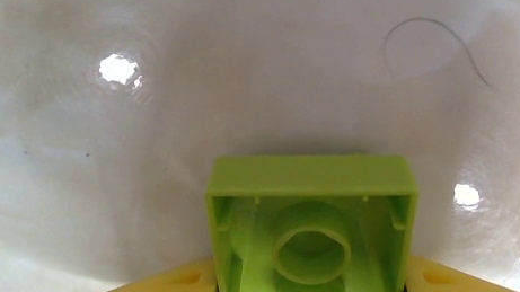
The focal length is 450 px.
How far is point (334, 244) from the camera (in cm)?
7.6
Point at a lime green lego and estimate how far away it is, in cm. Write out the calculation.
Position in the image: (311, 230)
Opposite edges: (217, 268), (405, 268)
Span in pixels = 405 - 217 = 188 px
Physical span: about 3.1 cm
Depth = focal length * physical span / span in pixels = 450 * 3.1 / 188 = 7.4 cm
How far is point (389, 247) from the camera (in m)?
0.074
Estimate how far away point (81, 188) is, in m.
0.082
